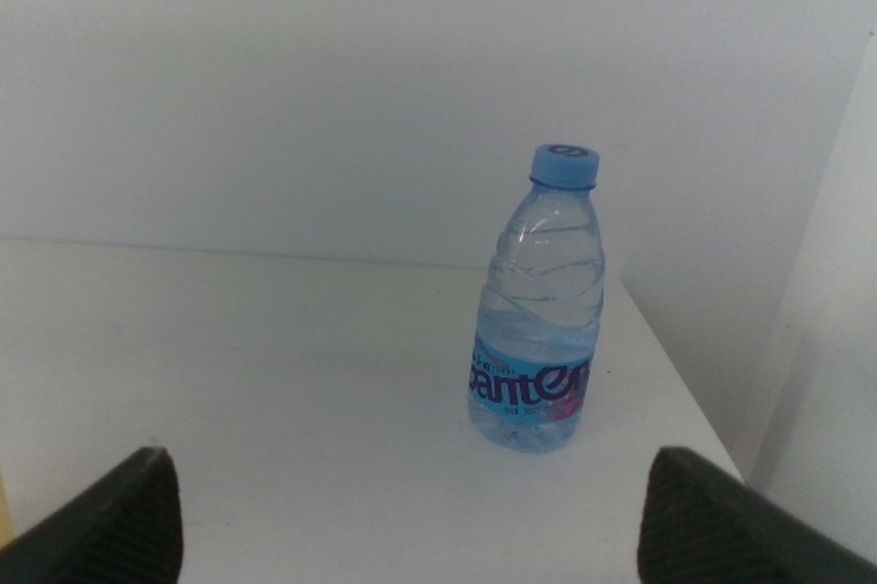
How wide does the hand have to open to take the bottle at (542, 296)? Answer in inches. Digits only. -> 2.3
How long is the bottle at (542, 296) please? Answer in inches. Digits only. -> 6.4
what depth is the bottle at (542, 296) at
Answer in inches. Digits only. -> 14.6
